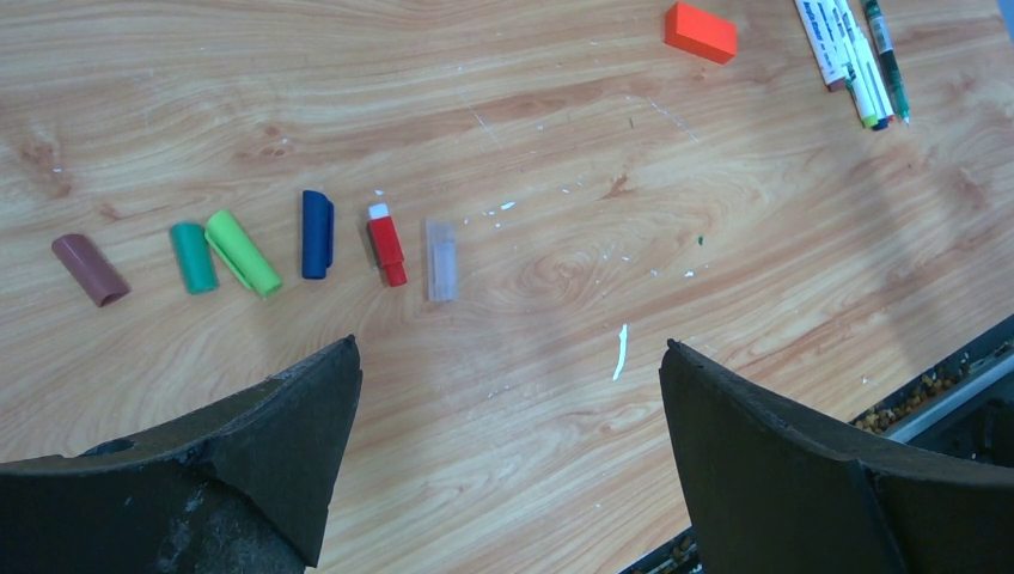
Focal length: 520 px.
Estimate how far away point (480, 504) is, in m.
0.26
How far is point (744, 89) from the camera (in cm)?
37.0
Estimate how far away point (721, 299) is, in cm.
33.3
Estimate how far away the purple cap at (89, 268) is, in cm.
20.5
